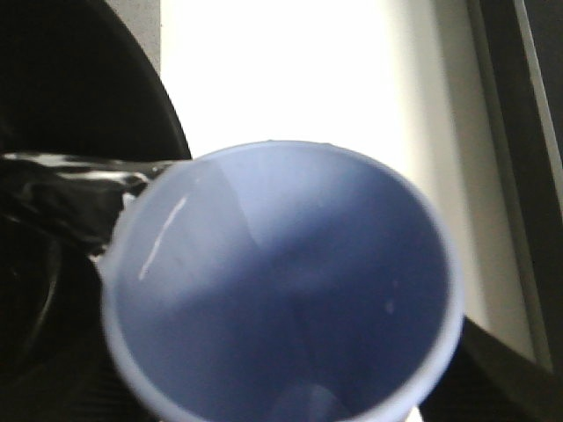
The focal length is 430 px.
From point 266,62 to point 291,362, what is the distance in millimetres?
339

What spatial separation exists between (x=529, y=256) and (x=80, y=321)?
0.262m

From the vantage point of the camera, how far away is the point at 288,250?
148 mm

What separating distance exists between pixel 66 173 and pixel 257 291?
0.071 metres

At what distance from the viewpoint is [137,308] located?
101mm

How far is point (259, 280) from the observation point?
0.148 m

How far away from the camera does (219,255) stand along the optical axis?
13.5 cm

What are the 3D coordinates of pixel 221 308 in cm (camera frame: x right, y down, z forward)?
(-1.5, 2.5, 10.1)

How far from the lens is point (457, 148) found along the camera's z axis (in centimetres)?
35.9

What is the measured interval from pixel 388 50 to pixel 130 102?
274 mm

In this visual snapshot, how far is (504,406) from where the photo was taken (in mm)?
63

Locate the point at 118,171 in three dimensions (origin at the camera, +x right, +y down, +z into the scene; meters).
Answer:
(-0.052, -0.009, 0.135)

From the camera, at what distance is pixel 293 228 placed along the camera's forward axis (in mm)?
145

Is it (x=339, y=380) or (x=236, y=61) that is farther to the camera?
(x=236, y=61)

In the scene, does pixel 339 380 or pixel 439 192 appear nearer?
pixel 339 380

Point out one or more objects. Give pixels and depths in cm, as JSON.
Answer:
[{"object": "pale blue cup", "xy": [281, 290], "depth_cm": 15.3}]

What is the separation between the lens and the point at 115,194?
13.3 cm

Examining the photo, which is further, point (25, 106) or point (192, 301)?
point (25, 106)
